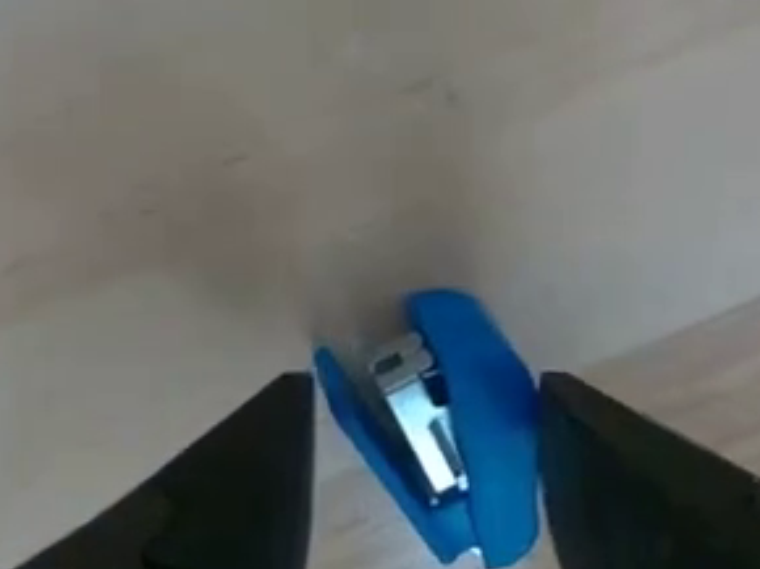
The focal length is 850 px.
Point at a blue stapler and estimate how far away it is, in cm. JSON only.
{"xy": [433, 399], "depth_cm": 11.2}
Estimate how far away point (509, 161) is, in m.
0.113
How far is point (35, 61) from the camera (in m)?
0.096
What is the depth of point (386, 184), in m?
0.111
